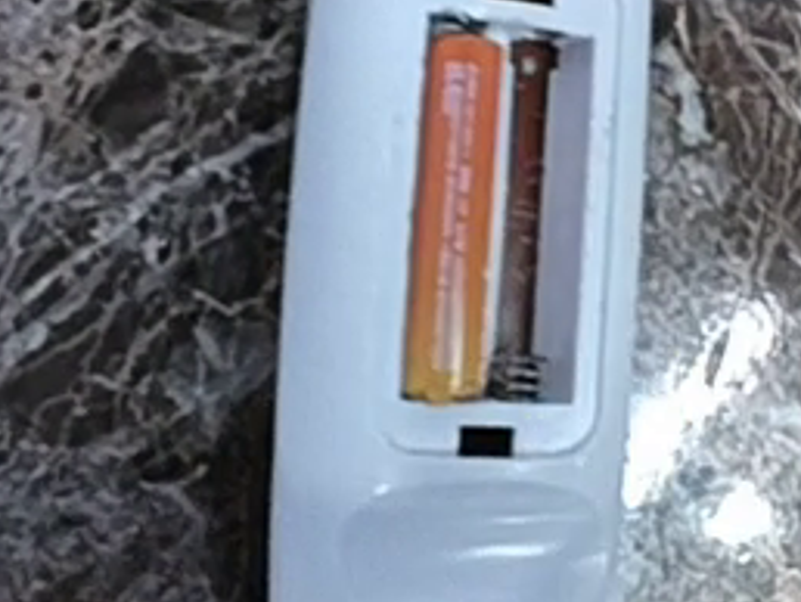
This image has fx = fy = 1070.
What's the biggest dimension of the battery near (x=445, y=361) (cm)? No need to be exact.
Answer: around 4 centimeters
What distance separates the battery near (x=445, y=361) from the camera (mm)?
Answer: 121 millimeters or so.
